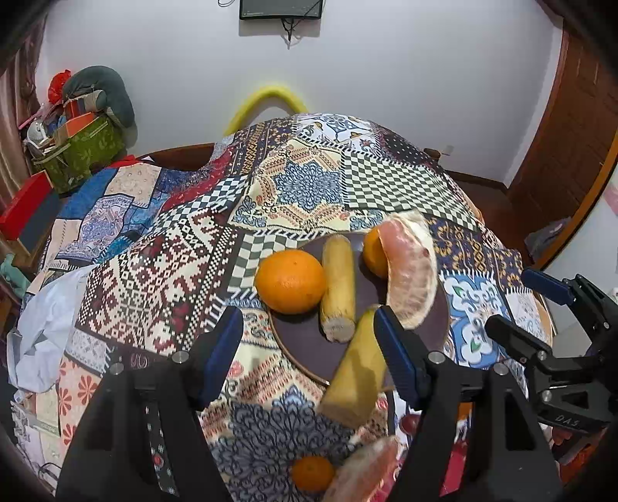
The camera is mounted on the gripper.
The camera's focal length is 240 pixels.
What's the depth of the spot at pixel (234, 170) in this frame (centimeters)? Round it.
roughly 46 centimeters

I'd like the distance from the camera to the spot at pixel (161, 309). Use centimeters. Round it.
roughly 20 centimeters

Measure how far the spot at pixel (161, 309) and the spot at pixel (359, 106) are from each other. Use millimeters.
roughly 1417 millimeters

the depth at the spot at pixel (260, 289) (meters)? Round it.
roughly 0.21 meters

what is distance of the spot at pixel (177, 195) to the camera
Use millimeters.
roughly 452 millimeters

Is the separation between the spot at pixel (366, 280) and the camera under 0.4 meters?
yes

